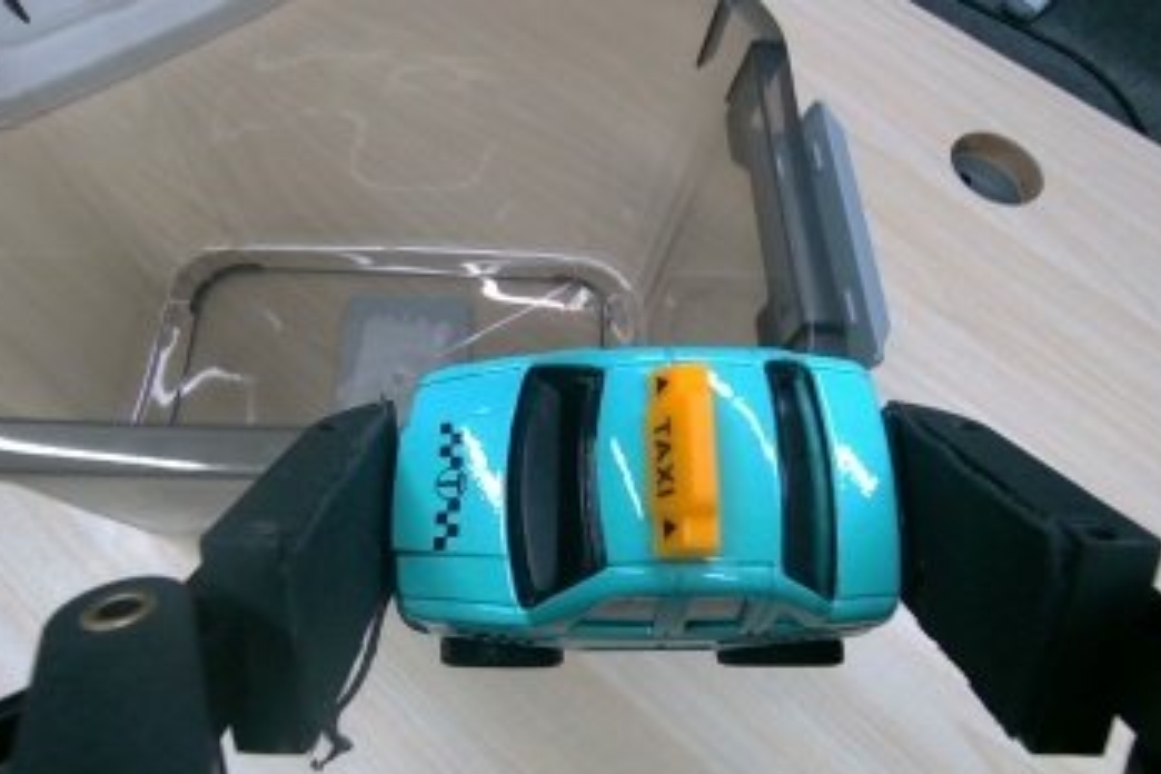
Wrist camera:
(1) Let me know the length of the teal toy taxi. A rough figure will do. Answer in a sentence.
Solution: It measures roughly 58 mm.
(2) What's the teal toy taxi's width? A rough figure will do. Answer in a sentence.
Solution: My estimate is 35 mm.
